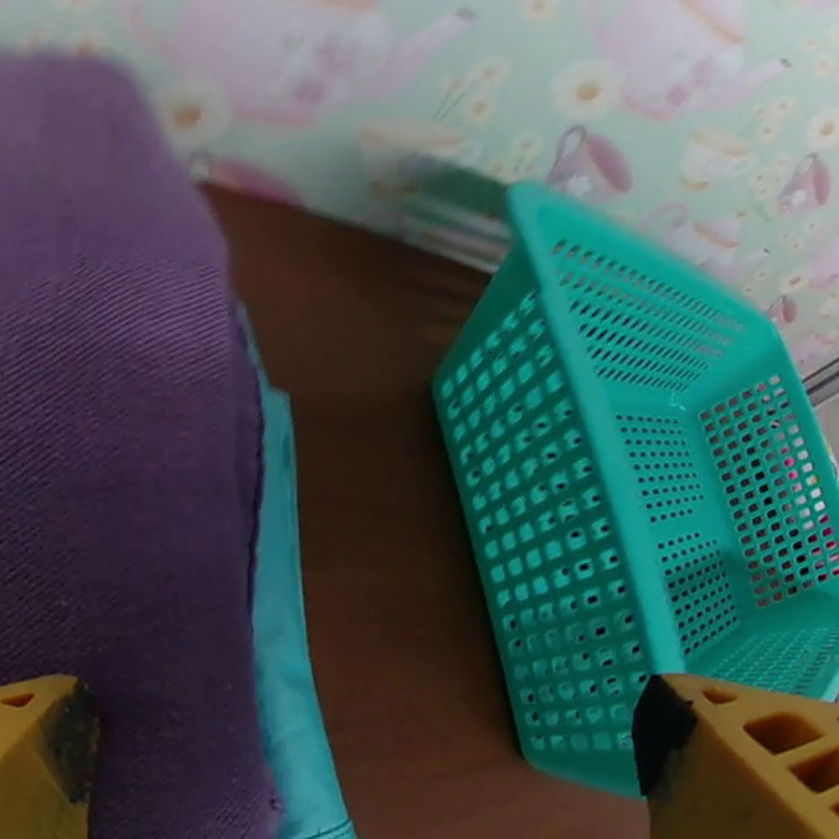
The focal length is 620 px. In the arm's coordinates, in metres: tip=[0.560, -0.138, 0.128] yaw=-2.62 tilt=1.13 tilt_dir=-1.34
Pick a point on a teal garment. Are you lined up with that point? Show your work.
Teal garment: pixel (300, 760)
Spot straight below the gripper: (341, 718)
Offset right in the picture ~ 0.016 m (measured parallel to the ground, though from here the point appears left of the landing spot)
Offset up in the picture ~ -0.008 m
Picture right, in the arm's axes = (cos(yaw), sin(yaw)) = (cos(-2.62), sin(-2.62)) = (-0.867, -0.498)
Picture up, in the arm's axes = (-sin(yaw), cos(yaw)) = (0.498, -0.867)
Move = offset right * picture right + offset up * picture up = 0.016 * (-0.867, -0.498) + (-0.008) * (0.498, -0.867) = (-0.018, -0.001) m
Target = tip + move = (0.560, -0.138) + (-0.018, -0.001) = (0.542, -0.139) m
Length of the move = sqrt((-0.018)**2 + (-0.001)**2) = 0.018 m
Lined up (within 0.02 m)? 0.018 < 0.02, so yes
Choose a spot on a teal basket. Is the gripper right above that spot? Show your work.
Teal basket: pixel (663, 487)
Spot straight below the gripper: (341, 718)
Offset right in the picture ~ 0.297 m
Offset up in the picture ~ 0.157 m
Picture right, in the arm's axes = (cos(yaw), sin(yaw)) = (cos(-2.62), sin(-2.62)) = (-0.867, -0.498)
Picture up, in the arm's axes = (-sin(yaw), cos(yaw)) = (0.498, -0.867)
Move = offset right * picture right + offset up * picture up = 0.297 * (-0.867, -0.498) + 0.157 * (0.498, -0.867) = (-0.179, -0.284) m
Target = tip + move = (0.560, -0.138) + (-0.179, -0.284) = (0.381, -0.422) m
Length of the move = sqrt((-0.179)**2 + (-0.284)**2) = 0.336 m
Lined up (within 0.02 m)? 0.336 >= 0.02, so no
